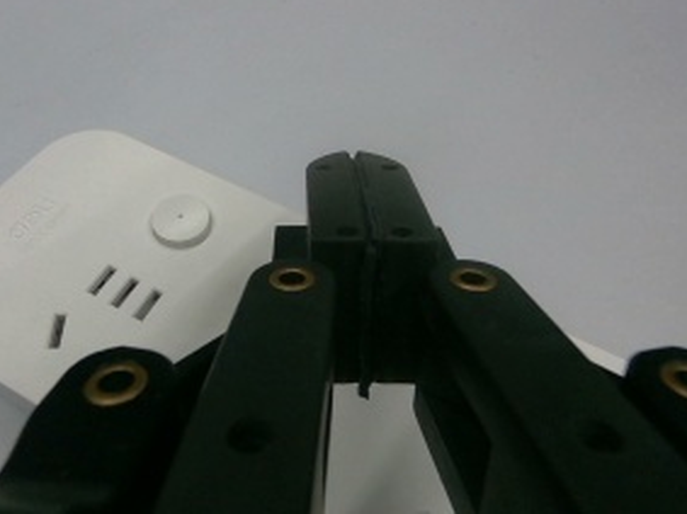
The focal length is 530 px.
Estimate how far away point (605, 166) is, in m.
0.192
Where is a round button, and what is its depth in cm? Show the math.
Location: (178, 221)
Edge pixels: (151, 220), (209, 220)
Apparent size = 209 - 151 = 58 px
Physical size: about 1.4 cm
Distance = focal length * physical size / apparent size = 530 * 1.4 / 58 = 12.8 cm
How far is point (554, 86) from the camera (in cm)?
21.5
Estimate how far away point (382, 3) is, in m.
0.242
